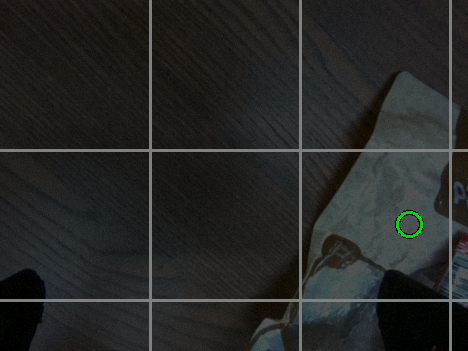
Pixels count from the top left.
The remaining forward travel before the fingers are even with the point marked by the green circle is 95 mm.
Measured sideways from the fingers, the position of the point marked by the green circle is 129 mm to the right.
